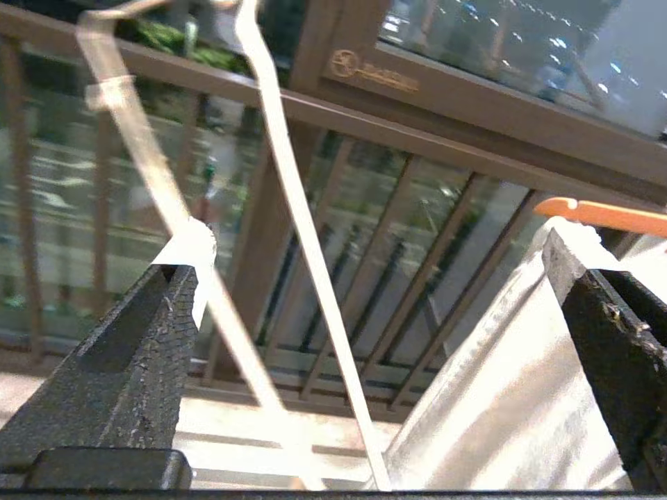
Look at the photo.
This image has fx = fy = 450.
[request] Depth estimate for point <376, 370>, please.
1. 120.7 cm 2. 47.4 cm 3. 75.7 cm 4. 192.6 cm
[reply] 1
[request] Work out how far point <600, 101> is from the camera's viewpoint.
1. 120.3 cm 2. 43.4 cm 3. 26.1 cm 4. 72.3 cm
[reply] 4
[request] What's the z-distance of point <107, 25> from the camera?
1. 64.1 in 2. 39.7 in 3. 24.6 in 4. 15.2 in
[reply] 3
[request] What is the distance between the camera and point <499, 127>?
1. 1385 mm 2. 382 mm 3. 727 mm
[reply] 3
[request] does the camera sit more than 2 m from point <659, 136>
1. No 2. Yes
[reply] 1
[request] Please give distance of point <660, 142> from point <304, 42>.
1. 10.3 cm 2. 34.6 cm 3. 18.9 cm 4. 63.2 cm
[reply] 4
